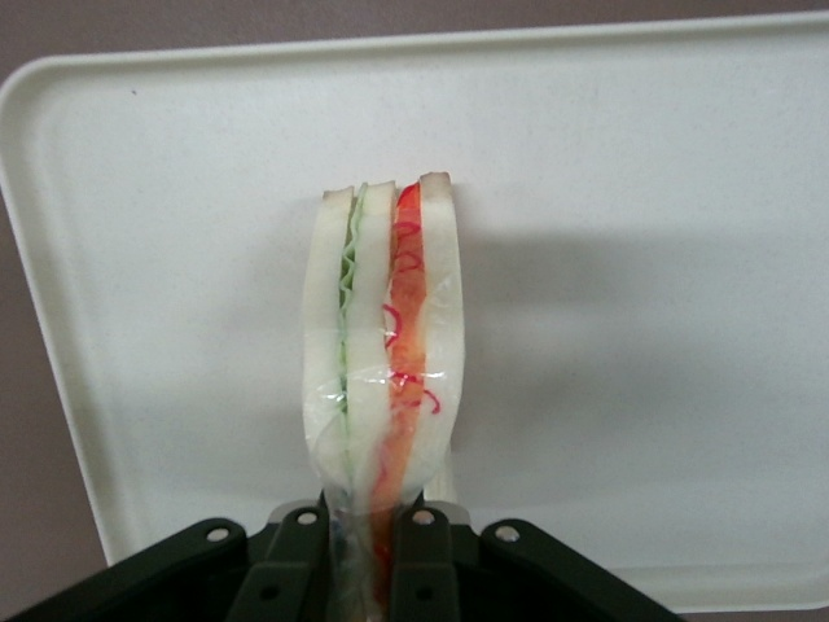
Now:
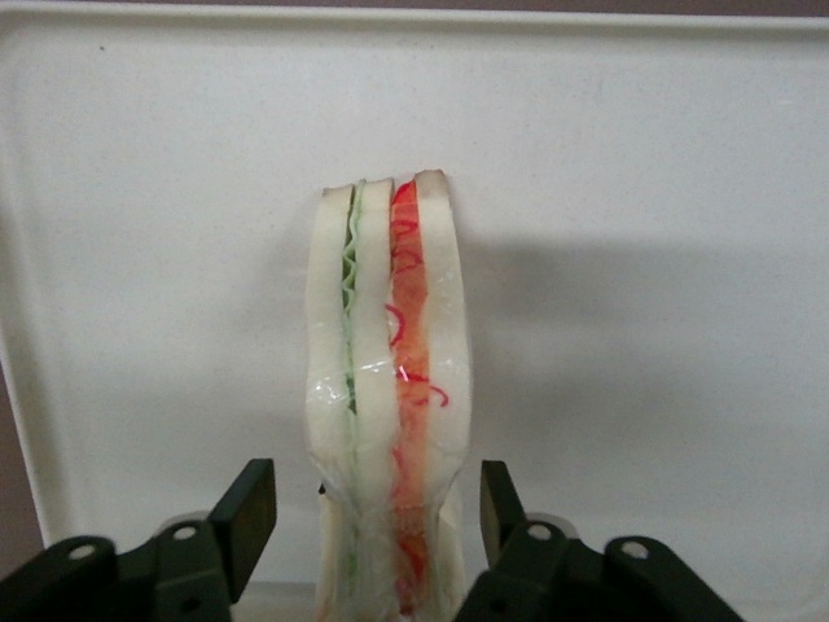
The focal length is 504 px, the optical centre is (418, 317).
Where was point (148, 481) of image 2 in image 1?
[197, 489]
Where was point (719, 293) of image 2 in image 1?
[722, 274]
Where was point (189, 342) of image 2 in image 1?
[228, 357]
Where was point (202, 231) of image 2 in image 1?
[235, 252]
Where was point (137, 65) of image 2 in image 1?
[167, 104]
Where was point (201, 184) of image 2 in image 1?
[231, 209]
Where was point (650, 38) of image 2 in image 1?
[640, 42]
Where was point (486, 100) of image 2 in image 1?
[491, 111]
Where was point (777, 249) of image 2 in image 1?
[774, 229]
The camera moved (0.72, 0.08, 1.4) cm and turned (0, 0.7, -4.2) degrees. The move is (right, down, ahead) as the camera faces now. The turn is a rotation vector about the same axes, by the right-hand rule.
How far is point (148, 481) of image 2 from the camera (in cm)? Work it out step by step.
Same point in image 1: (197, 489)
Lens distortion: small
With the camera's turn undone = (197, 489) rotated by (0, -0.7, 4.2) degrees = (178, 473)
Disparity in x = 178 − 148 = 30 px
Pixels from centre = 178 − 418 = -240 px
Depth = (focal length × move right − pixels from centre × move ahead) ÷ disparity = (504 × 0.72 − (-240) × 1.4) ÷ 30 = (362.88 − (-336)) ÷ 30 = 698.88 ÷ 30 = 23.3 cm
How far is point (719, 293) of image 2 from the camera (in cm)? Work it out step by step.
Same point in image 1: (722, 274)
Lens distortion: small
With the camera's turn undone = (722, 274) rotated by (0, -0.7, 4.2) degrees = (716, 296)
Disparity in x = 716 − 719 = -3 px, too small to triangulate
Depth by eye ≈ 19.8 cm
